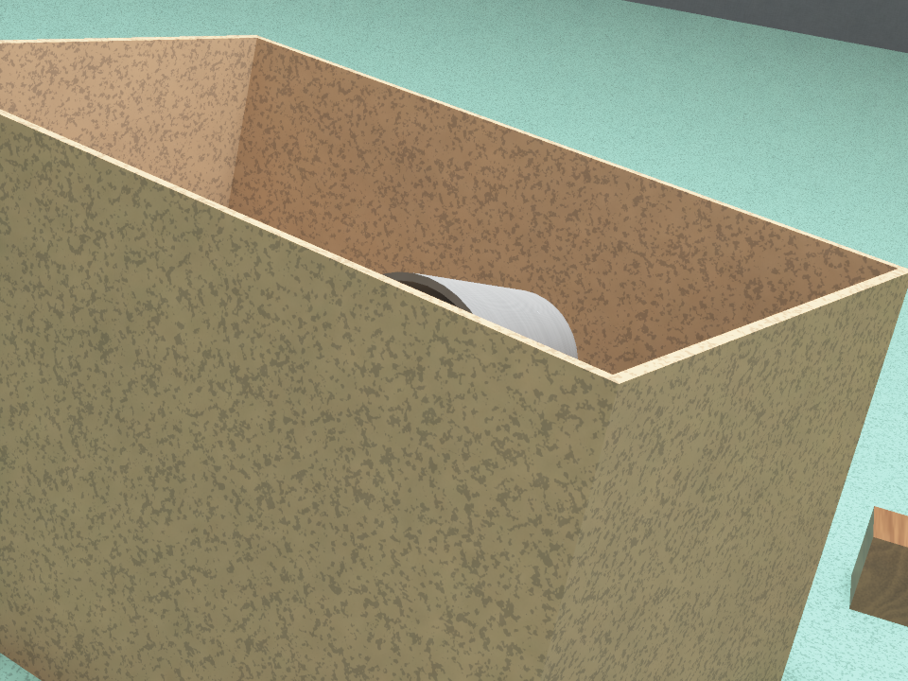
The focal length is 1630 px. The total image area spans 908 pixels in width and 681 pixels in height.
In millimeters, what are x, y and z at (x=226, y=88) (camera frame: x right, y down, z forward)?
(-121, -134, 871)

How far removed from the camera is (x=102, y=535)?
0.630 metres

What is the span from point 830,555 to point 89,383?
495mm

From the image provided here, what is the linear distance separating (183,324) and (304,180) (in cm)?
29.9

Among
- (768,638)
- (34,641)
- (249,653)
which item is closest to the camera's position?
(249,653)

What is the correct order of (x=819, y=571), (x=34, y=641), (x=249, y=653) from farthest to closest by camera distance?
(x=819, y=571)
(x=34, y=641)
(x=249, y=653)

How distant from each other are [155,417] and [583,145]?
4.298 ft

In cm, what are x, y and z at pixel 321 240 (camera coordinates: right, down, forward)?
(-7.1, -5.3, 87.4)

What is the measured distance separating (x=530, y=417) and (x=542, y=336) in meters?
0.093

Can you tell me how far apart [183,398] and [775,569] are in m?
0.266

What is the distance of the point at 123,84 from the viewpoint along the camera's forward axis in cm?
80.8

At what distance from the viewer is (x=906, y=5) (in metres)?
3.353

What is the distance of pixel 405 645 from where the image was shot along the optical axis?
552mm

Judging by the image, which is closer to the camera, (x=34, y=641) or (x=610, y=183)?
(x=34, y=641)

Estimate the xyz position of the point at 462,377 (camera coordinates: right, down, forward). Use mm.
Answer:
(3, 12, 520)

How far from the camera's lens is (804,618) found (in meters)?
0.864

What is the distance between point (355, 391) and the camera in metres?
0.546

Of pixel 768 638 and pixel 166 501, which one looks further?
pixel 768 638

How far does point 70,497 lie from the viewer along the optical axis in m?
0.637

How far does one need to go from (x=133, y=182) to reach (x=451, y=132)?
10.14 inches

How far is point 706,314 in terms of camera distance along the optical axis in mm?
752

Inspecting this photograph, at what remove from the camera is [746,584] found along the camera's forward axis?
2.187 feet
